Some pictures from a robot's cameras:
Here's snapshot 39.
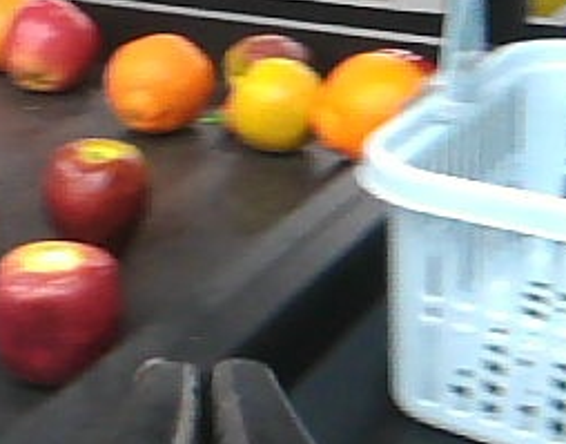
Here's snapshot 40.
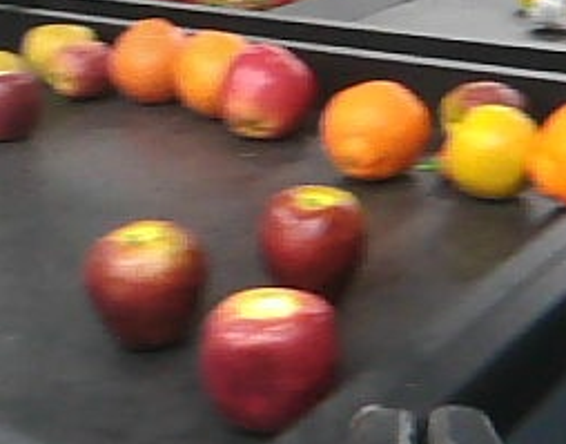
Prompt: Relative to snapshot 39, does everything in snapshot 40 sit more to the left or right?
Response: right

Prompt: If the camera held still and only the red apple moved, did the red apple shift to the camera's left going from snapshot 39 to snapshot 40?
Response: no

